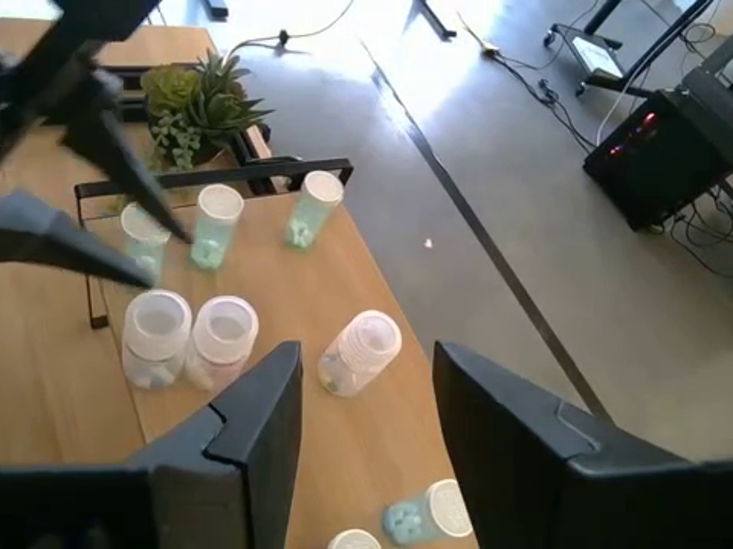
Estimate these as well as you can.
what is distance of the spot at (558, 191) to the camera 97.9 inches from the camera.
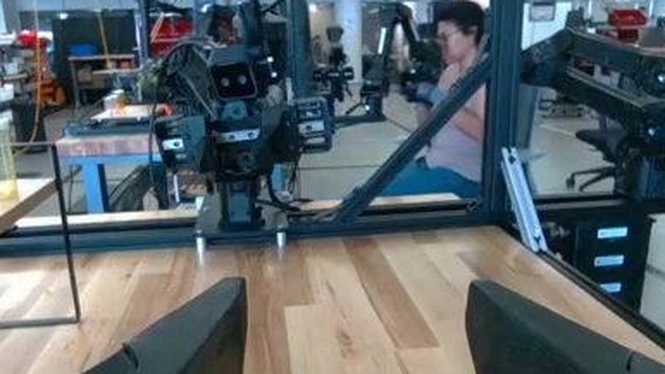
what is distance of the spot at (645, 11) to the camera 160.6 inches from the camera.
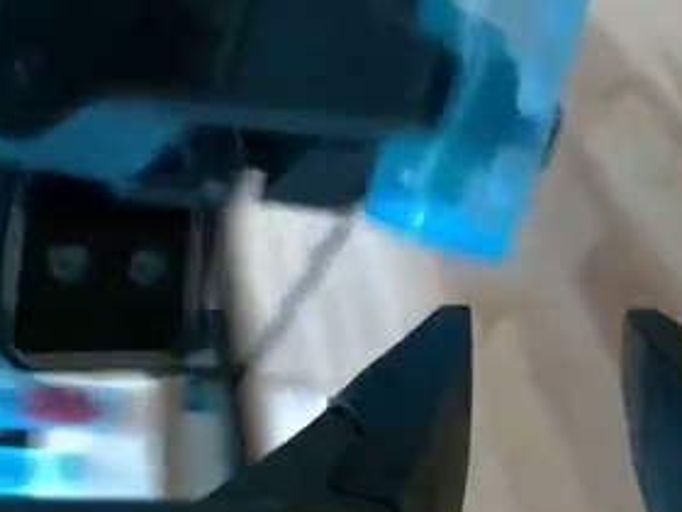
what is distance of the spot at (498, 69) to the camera 4.4 inches from the camera.
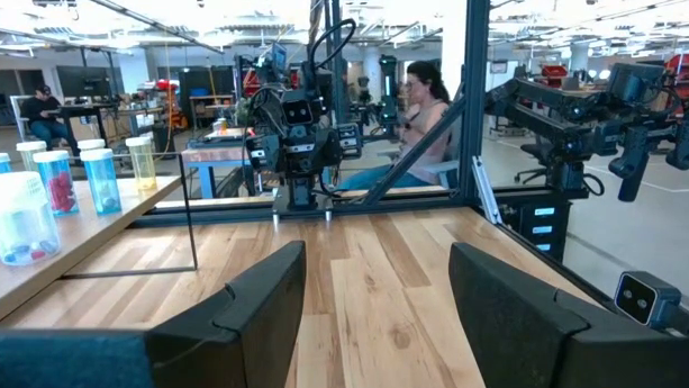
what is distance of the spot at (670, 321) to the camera 13.9 inches from the camera.
